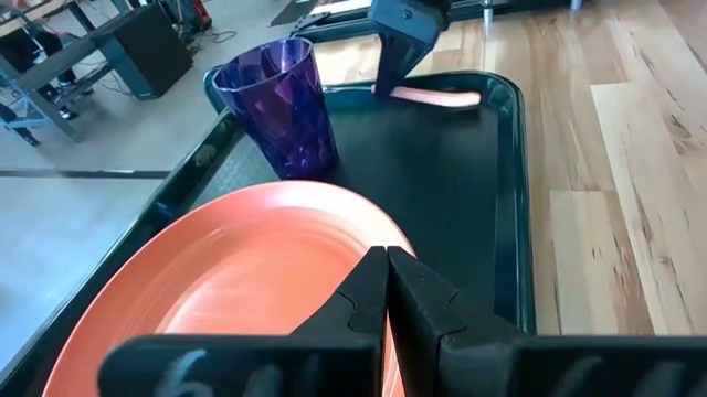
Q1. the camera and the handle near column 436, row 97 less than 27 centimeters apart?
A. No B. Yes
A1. A.

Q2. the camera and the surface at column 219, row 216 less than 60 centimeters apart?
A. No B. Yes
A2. B.

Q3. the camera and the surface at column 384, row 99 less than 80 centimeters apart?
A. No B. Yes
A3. B.

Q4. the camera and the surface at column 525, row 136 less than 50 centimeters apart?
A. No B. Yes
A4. B.

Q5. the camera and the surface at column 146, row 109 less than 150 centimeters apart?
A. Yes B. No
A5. B.

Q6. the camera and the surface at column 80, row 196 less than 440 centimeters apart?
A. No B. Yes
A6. B.

